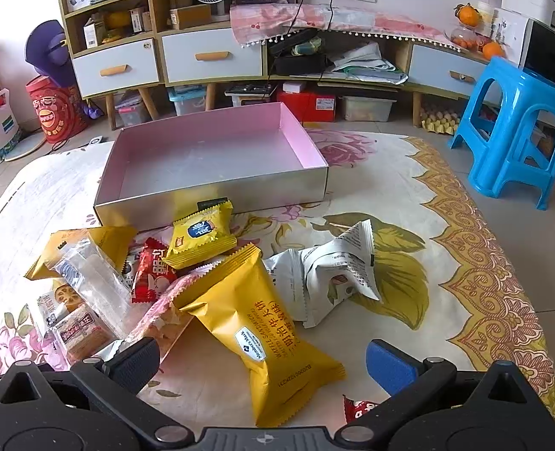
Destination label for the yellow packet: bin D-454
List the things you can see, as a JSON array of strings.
["open box with a pink inside", "yellow packets", "red packet", "silver-white packet", "clear plastic wrapper", "patterned tablecloth", "blue plastic stool", "cabinet with drawers", "red bucket", "plastic storage boxes", "black gripper fingers"]
between the crumpled white packet at <333, 274> and the empty pink-lined box at <214, 155> which is further from camera
The empty pink-lined box
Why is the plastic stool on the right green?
The stool on the right is blue, not green.
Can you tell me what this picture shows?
A pile of food packets and wrappers lies on a patterned tablecloth in front of an empty open box, with my gripper at the bottom edge and a cabinet and a blue stool in the background.
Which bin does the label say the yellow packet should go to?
The label says it should go to bin D-454.
depth from camera for the blue plastic stool at <517, 130>
Round it.
76 cm
